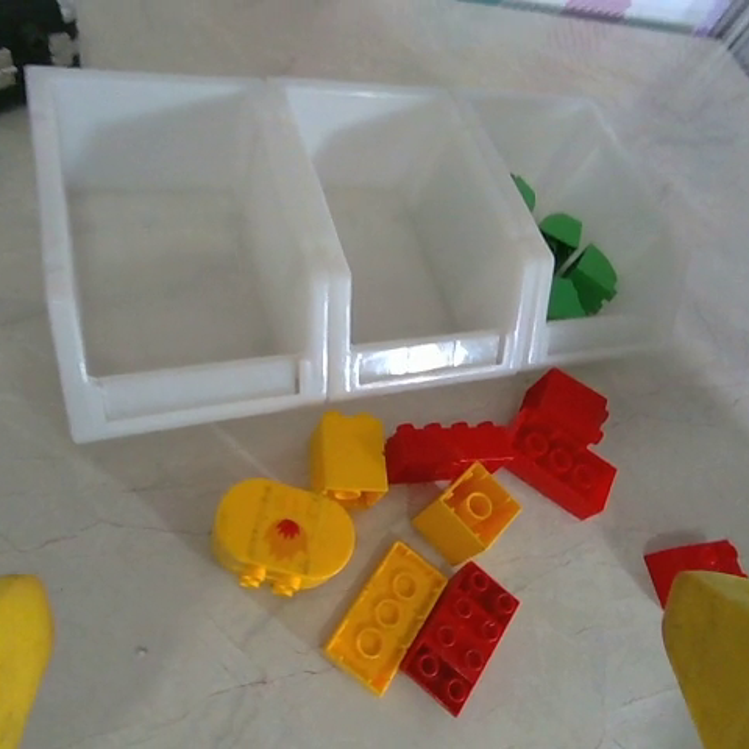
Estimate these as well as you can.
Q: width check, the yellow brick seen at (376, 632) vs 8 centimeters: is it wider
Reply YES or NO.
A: NO.
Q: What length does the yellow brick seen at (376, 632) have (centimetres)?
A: Approx. 6.4 centimeters.
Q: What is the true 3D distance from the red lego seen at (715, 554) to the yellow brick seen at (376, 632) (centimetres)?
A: Approx. 20.3 centimeters.
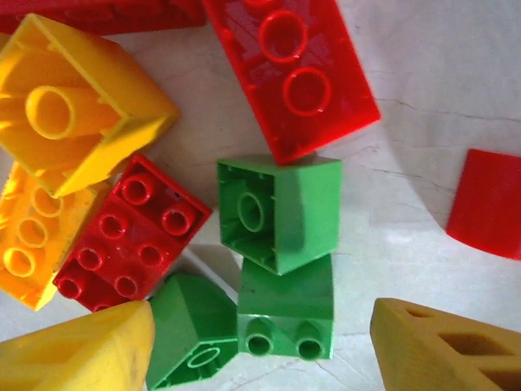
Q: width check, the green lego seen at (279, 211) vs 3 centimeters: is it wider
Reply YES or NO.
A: YES.
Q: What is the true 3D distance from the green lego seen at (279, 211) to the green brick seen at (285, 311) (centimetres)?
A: Approx. 3.5 centimeters.
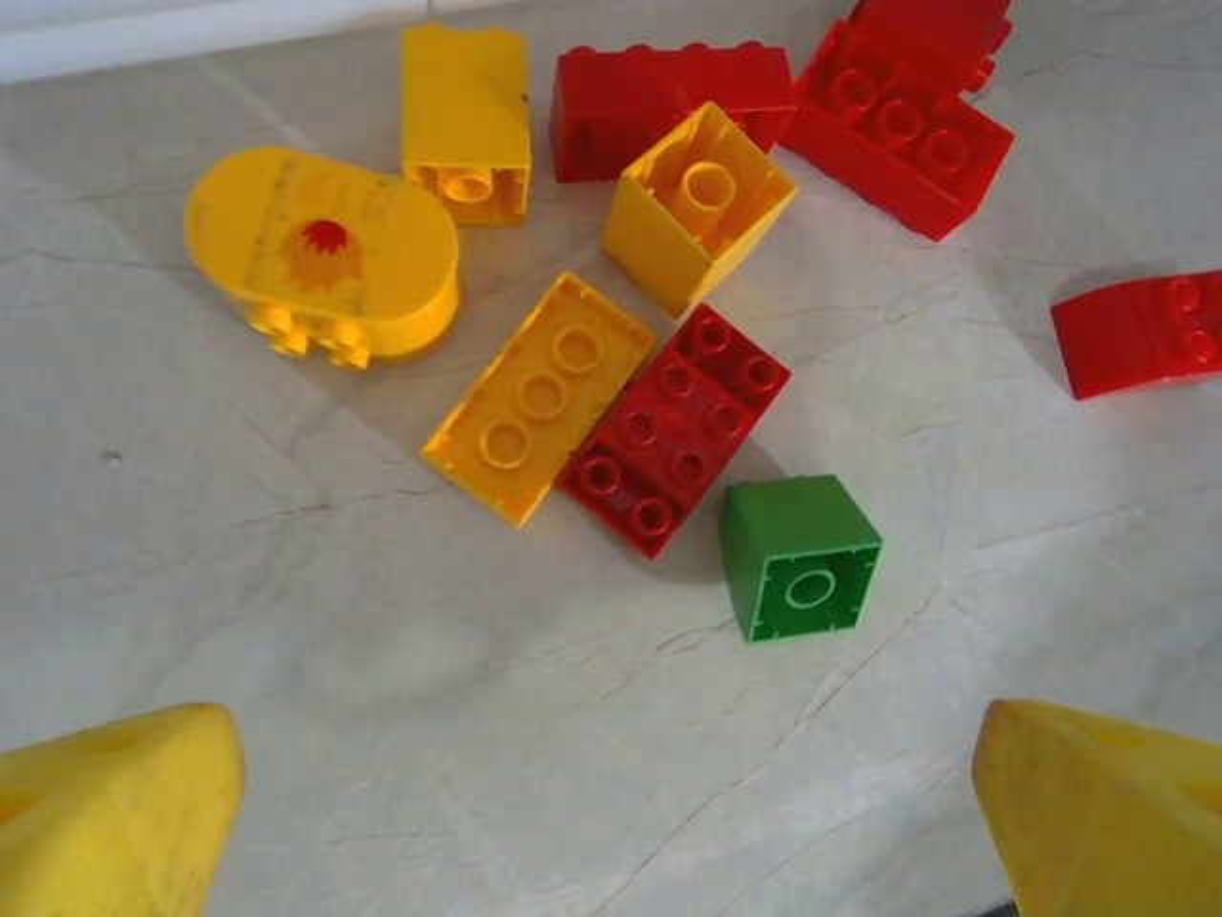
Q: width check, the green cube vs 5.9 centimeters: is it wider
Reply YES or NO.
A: NO.
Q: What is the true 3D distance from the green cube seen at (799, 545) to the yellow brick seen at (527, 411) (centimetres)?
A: Approx. 7.6 centimeters.
